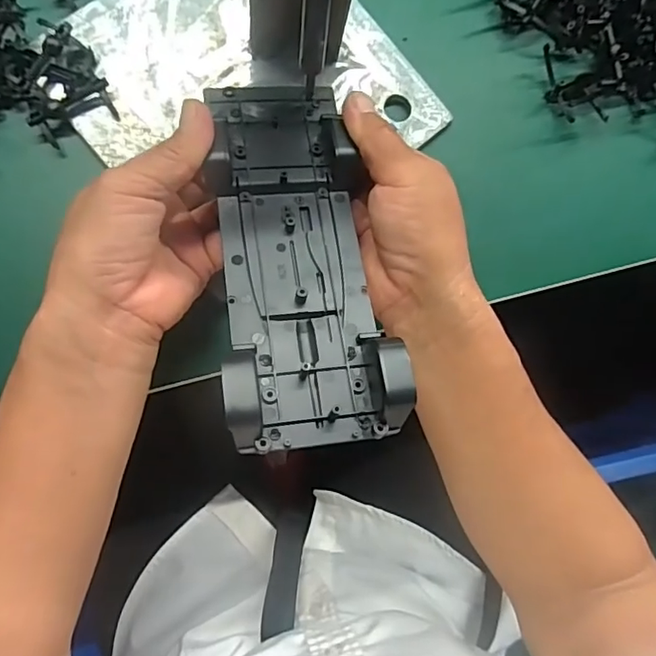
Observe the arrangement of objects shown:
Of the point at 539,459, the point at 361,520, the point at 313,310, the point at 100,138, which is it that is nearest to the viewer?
the point at 313,310

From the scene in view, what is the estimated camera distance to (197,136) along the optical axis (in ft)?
0.826

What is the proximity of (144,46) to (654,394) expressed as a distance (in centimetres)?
113.2

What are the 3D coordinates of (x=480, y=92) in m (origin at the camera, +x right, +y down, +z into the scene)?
(0.108, -0.165, 0.374)

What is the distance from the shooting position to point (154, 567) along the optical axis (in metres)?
0.452

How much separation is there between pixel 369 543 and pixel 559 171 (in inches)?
13.73

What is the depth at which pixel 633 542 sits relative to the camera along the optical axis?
11.63 inches

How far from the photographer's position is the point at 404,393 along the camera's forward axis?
8.89 inches

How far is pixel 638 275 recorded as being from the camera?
1.114m

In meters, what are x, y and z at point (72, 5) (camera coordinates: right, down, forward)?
(-0.160, -0.202, 0.333)

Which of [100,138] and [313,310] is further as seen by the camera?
[100,138]

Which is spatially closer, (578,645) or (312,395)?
(312,395)

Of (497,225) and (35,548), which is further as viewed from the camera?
(497,225)

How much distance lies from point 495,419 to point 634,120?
257 millimetres

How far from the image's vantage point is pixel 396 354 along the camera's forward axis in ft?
0.756

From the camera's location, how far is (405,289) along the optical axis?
0.264m

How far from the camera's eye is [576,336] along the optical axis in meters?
1.229

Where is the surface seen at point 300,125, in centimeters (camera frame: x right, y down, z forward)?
(-1.5, -10.9, 28.6)

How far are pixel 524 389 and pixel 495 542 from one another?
0.319 ft

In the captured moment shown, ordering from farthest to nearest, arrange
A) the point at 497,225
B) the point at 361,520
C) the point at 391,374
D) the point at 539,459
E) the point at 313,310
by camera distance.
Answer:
the point at 361,520 → the point at 497,225 → the point at 539,459 → the point at 313,310 → the point at 391,374

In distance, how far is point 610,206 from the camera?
0.371 metres

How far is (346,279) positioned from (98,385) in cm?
12.7

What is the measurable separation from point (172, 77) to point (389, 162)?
0.167 m
